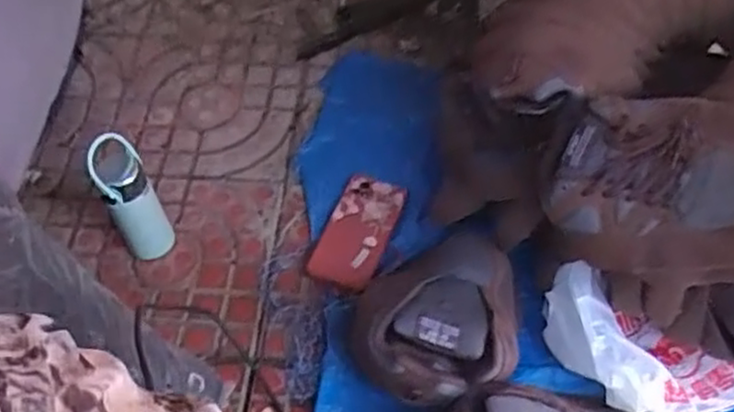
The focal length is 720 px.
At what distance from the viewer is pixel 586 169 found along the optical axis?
0.66m

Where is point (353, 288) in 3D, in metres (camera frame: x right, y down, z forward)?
(-0.016, 0.096, 0.846)

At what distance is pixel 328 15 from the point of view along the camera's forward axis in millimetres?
1191

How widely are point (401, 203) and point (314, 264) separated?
0.15 metres

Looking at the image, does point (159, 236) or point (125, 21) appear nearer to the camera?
point (159, 236)

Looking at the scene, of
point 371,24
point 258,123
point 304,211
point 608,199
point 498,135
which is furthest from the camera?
point 371,24

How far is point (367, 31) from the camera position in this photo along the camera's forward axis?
3.823 ft

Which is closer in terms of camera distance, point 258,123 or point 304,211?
point 304,211

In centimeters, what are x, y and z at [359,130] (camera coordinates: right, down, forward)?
(-1.1, -10.5, 100.5)

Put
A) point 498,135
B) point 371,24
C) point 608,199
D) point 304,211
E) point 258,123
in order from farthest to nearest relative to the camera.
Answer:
point 371,24, point 258,123, point 304,211, point 498,135, point 608,199

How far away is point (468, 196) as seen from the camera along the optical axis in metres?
0.84

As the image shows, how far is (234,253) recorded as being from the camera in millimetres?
899

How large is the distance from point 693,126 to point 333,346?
0.42 m

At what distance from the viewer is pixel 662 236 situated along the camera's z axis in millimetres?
622

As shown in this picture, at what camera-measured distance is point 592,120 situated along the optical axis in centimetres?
67.8

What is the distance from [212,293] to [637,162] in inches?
19.64

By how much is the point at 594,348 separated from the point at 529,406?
12.1 cm

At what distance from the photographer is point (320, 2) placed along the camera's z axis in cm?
121.0

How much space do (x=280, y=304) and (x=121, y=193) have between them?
0.717 feet

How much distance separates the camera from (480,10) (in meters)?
1.08

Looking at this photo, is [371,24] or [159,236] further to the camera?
[371,24]

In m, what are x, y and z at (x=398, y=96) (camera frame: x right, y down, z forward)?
(0.045, -0.156, 1.026)

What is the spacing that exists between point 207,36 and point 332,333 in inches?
25.65
